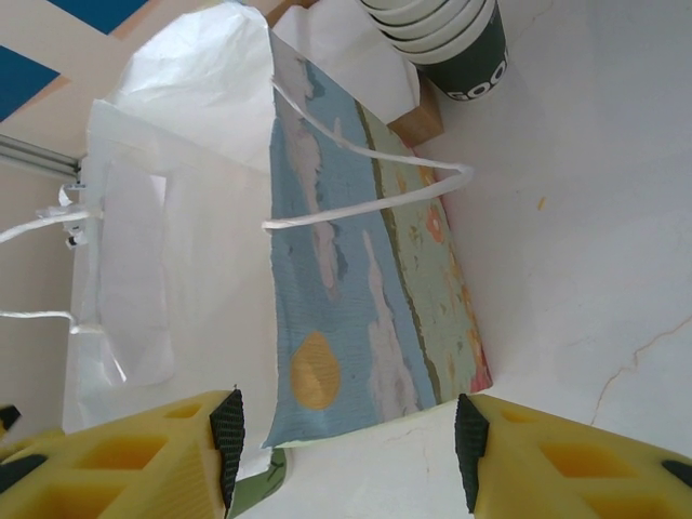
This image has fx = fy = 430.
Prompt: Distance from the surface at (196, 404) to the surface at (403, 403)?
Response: About 159 millimeters.

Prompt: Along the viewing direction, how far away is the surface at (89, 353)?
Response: About 217 millimeters.

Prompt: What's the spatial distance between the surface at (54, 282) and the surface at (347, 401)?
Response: About 863 millimeters.

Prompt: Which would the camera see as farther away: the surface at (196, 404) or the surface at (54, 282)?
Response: The surface at (54, 282).

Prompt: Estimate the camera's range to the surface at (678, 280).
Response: About 297 millimeters.

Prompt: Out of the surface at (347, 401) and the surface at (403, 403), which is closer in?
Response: The surface at (347, 401).

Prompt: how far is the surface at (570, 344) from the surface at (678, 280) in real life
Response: About 85 millimeters.

